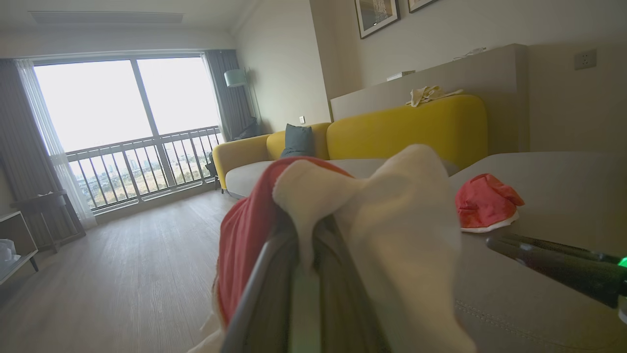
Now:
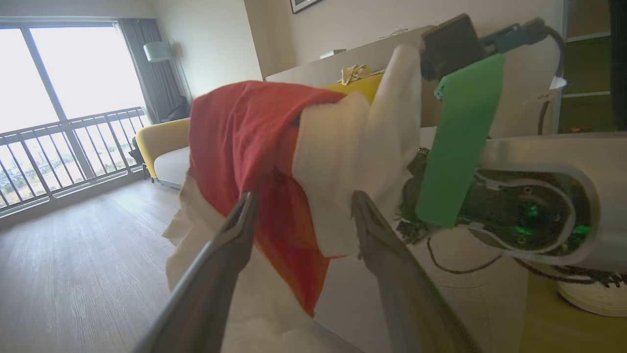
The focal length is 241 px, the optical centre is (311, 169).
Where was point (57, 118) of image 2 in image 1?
[151, 134]
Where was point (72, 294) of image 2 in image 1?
[152, 289]
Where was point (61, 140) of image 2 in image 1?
[152, 152]
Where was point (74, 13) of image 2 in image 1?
[171, 46]
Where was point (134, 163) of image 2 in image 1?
[208, 174]
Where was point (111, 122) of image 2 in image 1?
[193, 139]
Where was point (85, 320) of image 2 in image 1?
[162, 315]
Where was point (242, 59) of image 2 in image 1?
[308, 84]
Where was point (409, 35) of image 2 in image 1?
[487, 55]
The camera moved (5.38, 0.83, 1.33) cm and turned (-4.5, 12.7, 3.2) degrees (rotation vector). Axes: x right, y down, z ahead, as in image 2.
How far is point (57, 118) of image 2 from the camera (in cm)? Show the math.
Same point in image 1: (151, 134)
Lens distortion: too large to triangulate
Depth by eye ≈ 250.2 cm
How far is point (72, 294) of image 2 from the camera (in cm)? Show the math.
Same point in image 1: (152, 289)
Lens distortion: too large to triangulate
Depth by eye ≈ 102.9 cm
